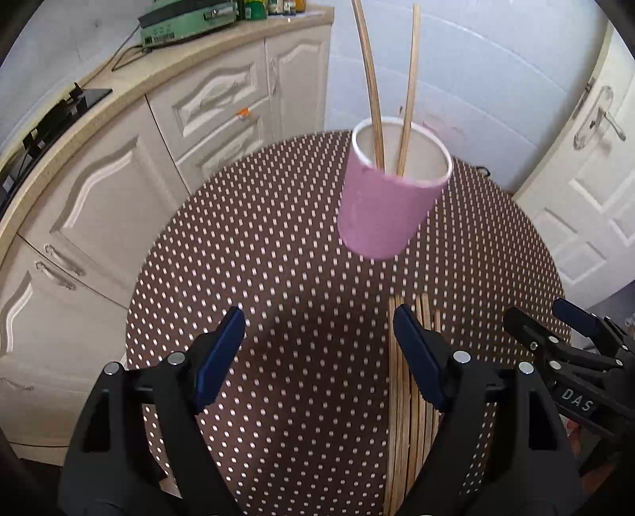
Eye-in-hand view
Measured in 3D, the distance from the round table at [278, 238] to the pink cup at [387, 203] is twelve centimetres.
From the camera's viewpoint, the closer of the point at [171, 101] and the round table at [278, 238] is the round table at [278, 238].
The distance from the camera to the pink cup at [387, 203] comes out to sixteen centimetres.
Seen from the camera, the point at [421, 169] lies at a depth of nineteen centimetres.
